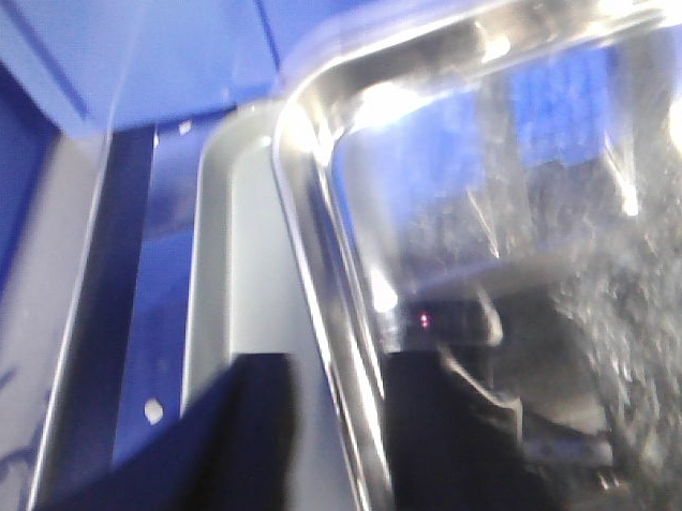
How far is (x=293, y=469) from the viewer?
0.219 meters

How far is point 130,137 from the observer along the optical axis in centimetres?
34.0

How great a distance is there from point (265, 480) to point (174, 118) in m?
0.293

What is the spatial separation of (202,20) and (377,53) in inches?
3.66

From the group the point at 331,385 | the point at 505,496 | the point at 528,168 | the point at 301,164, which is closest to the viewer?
the point at 505,496

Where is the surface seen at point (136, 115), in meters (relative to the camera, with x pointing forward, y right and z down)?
(0.317, -0.124, -0.085)

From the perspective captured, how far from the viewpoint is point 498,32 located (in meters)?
0.277

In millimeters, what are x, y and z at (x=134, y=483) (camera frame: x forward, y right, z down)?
(70, -27, 29)

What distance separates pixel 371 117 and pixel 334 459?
171mm

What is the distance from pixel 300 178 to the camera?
0.806ft

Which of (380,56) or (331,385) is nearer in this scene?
(331,385)

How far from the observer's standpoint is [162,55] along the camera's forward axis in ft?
0.942

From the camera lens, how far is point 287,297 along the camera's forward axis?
0.820 feet

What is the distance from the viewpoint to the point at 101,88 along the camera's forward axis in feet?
0.951

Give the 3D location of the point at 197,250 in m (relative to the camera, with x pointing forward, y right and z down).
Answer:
(0.257, -0.070, -0.003)

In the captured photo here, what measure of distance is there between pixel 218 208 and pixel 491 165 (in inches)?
7.09

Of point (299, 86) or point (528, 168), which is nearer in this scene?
point (299, 86)

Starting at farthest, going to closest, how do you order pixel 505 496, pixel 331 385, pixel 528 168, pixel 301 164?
pixel 528 168
pixel 301 164
pixel 331 385
pixel 505 496

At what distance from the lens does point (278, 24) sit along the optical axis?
27.5 cm

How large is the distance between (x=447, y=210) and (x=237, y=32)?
17.9 centimetres

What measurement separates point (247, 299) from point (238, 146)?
0.109 metres

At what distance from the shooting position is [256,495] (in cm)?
7.4

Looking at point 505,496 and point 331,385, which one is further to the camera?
point 331,385
